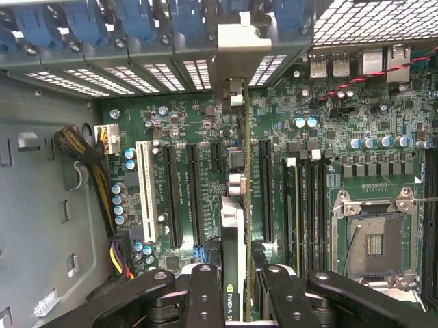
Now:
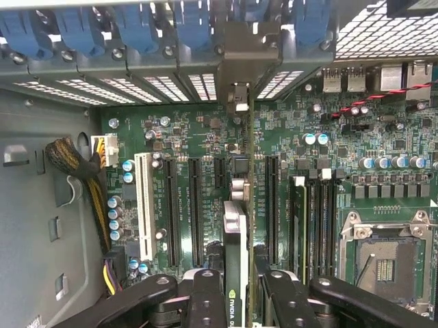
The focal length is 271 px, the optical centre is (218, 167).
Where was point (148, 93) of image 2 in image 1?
[147, 82]
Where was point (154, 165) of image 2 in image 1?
[154, 151]
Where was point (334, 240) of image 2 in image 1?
[325, 218]
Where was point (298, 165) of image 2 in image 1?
[289, 148]
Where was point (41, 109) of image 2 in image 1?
[48, 100]
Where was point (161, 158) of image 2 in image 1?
[161, 145]
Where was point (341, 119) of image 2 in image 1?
[329, 103]
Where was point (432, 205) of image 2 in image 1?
[416, 181]
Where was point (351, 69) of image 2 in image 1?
[336, 55]
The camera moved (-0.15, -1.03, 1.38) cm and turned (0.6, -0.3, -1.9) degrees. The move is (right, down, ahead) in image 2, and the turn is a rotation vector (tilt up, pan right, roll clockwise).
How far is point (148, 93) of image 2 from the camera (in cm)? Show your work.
Same point in image 1: (147, 82)
Lens distortion: small
With the camera's turn undone = (147, 82) rotated by (-0.6, 0.3, 1.9) degrees = (152, 83)
Parallax in y = 83 - 93 = -10 px
Pixels from centre = 83 - 167 = -84 px
Depth = (focal length * move down - pixels from centre * move ahead) / parallax = (271 * (-1.03) - (-84) * 1.38) / (-10) = (-279.13 - (-115.92)) / (-10) = -163.21 / (-10) = 16.3 cm
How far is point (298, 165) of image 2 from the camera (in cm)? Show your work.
Same point in image 1: (289, 148)
Lens distortion: small
With the camera's turn undone = (289, 148) rotated by (-0.6, 0.3, 1.9) degrees = (291, 153)
Parallax in y = 153 - 165 = -12 px
Pixels from centre = 153 - 167 = -14 px
Depth = (focal length * move down - pixels from centre * move ahead) / parallax = (271 * (-1.03) - (-14) * 1.38) / (-12) = (-279.13 - (-19.32)) / (-12) = -259.81 / (-12) = 21.7 cm
